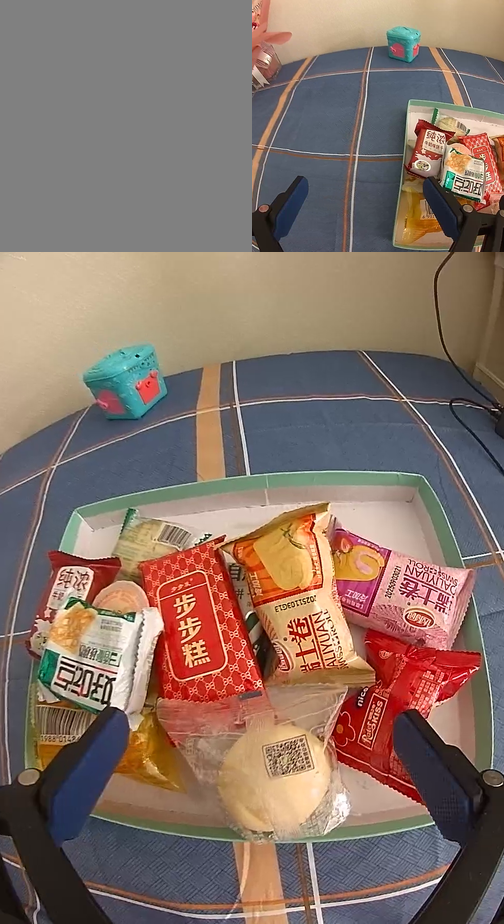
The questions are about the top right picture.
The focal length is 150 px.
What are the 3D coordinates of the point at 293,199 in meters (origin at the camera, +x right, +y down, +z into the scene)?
(-0.052, 0.046, 0.073)

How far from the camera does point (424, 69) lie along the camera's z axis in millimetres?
349

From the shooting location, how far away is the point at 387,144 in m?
0.24

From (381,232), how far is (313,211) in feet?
0.35

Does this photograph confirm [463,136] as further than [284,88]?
No

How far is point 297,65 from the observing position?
442mm

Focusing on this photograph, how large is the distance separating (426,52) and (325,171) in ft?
1.43

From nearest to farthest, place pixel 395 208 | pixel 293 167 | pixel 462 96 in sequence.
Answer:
pixel 395 208 < pixel 293 167 < pixel 462 96

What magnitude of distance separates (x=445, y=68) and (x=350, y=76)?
10.03 inches

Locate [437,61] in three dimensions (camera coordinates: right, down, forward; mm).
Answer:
(177, -191, 376)

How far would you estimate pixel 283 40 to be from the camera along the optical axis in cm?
31.3

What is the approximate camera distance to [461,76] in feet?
1.08

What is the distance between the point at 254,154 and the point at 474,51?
0.78 m

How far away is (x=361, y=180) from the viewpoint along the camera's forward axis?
0.21 m

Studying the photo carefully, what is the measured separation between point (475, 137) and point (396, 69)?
0.25 m

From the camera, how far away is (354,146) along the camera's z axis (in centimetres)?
24.3

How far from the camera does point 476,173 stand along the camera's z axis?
0.14 m

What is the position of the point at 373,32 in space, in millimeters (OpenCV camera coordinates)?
(-7, -327, 441)

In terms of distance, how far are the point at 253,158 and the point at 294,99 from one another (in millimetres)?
180

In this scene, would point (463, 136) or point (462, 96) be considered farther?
point (462, 96)

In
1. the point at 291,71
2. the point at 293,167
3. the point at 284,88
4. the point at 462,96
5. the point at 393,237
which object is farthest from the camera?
the point at 291,71

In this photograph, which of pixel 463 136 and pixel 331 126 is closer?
pixel 463 136

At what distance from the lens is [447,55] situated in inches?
15.68
